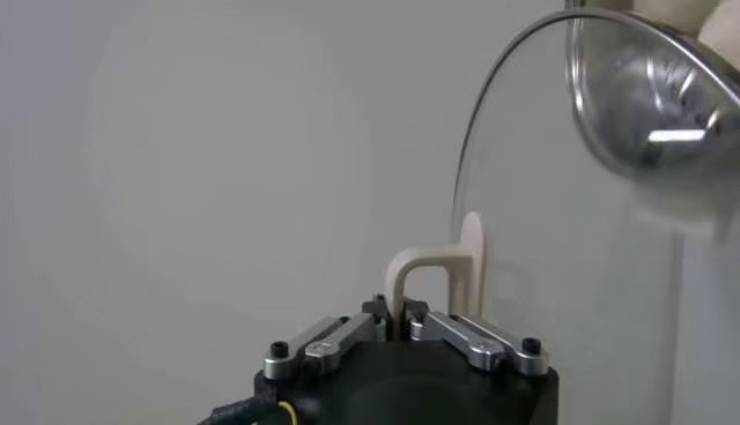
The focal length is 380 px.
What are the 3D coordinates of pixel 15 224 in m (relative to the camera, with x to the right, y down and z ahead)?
(-0.666, 0.016, 0.700)

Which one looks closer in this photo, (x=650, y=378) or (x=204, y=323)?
(x=650, y=378)

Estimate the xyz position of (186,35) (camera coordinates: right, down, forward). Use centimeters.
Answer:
(-29.4, -28.4, 59.2)

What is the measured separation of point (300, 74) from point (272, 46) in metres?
0.060

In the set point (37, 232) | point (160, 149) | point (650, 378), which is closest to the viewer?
point (650, 378)

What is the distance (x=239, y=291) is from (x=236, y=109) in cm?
30.4

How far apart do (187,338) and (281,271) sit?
226 millimetres

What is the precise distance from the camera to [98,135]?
647 mm

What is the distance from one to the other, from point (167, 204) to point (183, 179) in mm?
56

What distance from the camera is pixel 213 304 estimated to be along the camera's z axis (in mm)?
663

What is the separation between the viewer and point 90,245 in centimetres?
68.0

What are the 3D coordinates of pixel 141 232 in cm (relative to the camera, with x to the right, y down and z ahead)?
(-40.6, 2.9, 66.1)

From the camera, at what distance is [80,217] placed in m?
0.676

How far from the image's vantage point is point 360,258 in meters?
0.614

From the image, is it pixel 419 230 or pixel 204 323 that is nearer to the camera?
pixel 419 230

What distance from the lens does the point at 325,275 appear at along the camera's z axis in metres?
0.628

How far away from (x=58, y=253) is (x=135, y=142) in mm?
270

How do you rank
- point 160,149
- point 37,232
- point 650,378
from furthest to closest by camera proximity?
point 37,232
point 160,149
point 650,378

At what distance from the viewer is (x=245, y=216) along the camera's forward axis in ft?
2.054

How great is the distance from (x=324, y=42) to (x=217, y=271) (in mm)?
414

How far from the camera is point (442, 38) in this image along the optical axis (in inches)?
21.20

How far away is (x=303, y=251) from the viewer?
62.7 cm
